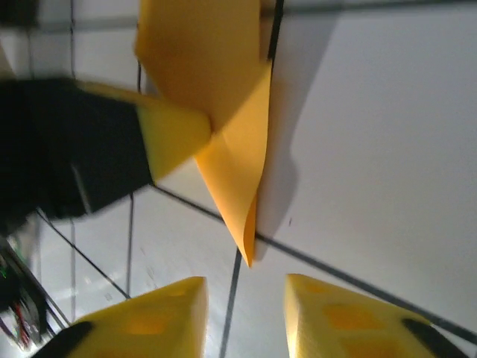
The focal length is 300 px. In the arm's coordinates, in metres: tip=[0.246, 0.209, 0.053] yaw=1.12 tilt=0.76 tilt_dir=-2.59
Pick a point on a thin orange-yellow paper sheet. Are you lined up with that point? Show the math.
Thin orange-yellow paper sheet: at (197, 46)
Spot straight below the gripper: (309, 253)
Gap right in the image ~ -0.059 m
Gap up in the image ~ 0.100 m
Image right, in the arm's axes = (cos(yaw), sin(yaw)) = (cos(1.12), sin(1.12)) = (0.436, 0.900)
Image up, in the arm's axes = (-sin(yaw), cos(yaw)) = (-0.900, 0.436)
Move = gap right * image right + gap up * image up = -0.059 * (0.436, 0.900) + 0.100 * (-0.900, 0.436) = (-0.116, -0.010) m
Target = tip + move = (0.246, 0.209) + (-0.116, -0.010) = (0.130, 0.199) m
Distance to move = sqrt((-0.116)**2 + (-0.010)**2) = 0.116 m
Lined up (within 0.02 m)? 0.116 >= 0.02, so no
